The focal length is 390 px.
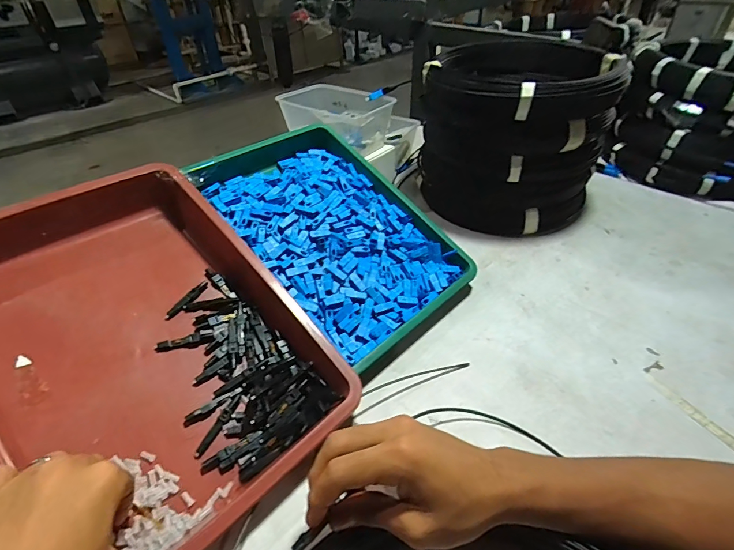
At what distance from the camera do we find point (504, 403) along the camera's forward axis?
381 mm

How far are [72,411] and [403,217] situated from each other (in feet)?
1.320

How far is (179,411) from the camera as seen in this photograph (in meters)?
0.352

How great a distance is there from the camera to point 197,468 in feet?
1.083

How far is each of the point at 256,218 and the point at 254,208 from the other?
15mm

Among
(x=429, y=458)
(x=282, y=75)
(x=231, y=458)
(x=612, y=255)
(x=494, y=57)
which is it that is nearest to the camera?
(x=429, y=458)

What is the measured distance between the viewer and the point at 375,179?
0.543 meters

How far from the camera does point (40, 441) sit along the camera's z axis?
0.313m

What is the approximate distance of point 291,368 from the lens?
15.17 inches

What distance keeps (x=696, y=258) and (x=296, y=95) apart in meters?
0.630

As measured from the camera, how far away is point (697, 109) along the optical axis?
1.935ft

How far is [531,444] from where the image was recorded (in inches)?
13.80

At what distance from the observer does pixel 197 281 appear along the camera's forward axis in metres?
0.424

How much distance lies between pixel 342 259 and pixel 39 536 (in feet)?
1.129

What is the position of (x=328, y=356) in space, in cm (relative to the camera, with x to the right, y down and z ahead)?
(-3.6, 7.6, 36.7)

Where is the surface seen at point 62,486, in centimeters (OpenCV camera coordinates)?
(-17.3, 12.1, 22.3)

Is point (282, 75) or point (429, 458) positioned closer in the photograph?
point (429, 458)

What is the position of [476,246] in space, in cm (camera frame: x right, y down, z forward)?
(16.0, -4.2, 57.3)

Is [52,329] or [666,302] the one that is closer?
[52,329]

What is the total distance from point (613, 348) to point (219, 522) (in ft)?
1.347

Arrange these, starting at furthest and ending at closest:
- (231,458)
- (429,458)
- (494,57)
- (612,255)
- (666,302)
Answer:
1. (494,57)
2. (612,255)
3. (666,302)
4. (231,458)
5. (429,458)

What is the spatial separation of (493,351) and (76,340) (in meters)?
0.414

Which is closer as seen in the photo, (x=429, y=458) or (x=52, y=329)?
(x=429, y=458)
